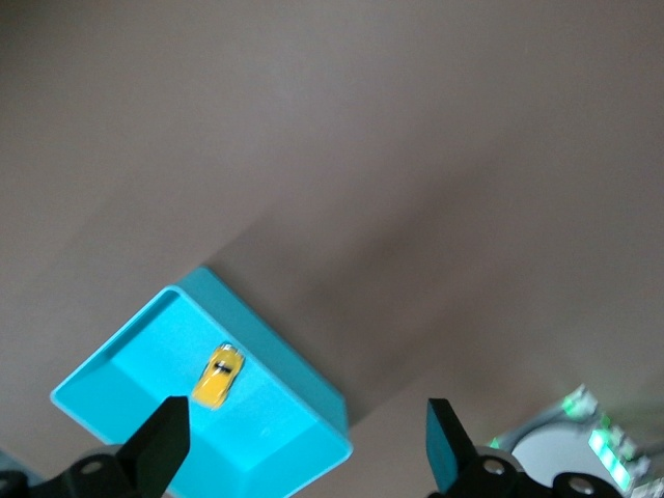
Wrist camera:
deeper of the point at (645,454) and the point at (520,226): The point at (645,454)
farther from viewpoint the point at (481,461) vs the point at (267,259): The point at (267,259)
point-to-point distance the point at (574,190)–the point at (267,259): 41 centimetres
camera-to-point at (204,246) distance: 54 centimetres
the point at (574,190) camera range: 51 centimetres
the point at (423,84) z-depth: 47 centimetres
